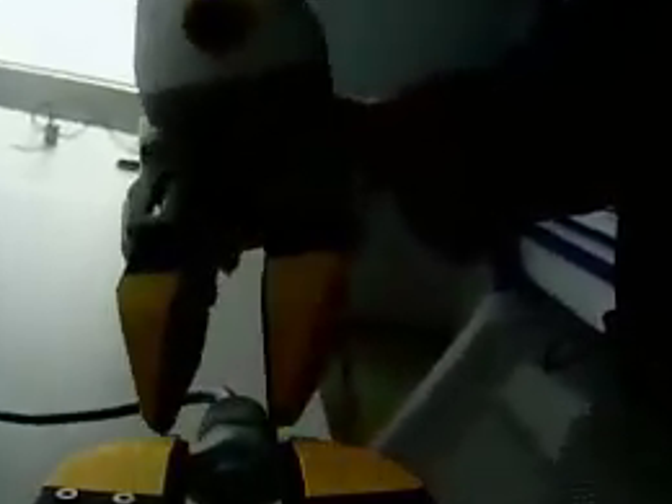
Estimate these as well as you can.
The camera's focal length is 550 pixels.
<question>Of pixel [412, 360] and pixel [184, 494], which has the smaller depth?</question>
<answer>pixel [184, 494]</answer>
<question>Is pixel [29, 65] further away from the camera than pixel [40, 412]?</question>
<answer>yep</answer>
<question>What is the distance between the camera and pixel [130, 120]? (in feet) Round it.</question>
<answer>7 feet</answer>
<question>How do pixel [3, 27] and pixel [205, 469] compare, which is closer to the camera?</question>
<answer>pixel [205, 469]</answer>
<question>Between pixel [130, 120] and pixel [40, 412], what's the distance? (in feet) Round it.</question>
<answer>7 feet</answer>
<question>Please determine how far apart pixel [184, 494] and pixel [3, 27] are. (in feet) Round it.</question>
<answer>9 feet</answer>
